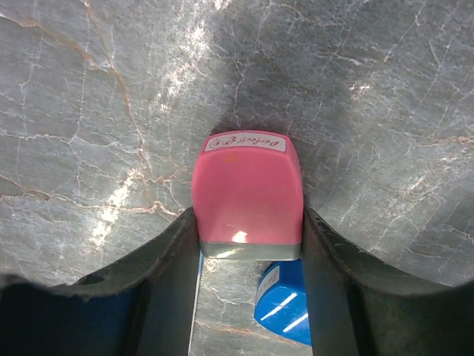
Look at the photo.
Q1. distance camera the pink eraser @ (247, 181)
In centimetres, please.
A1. 12.0 centimetres

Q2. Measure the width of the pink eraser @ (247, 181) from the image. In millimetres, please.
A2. 42 millimetres

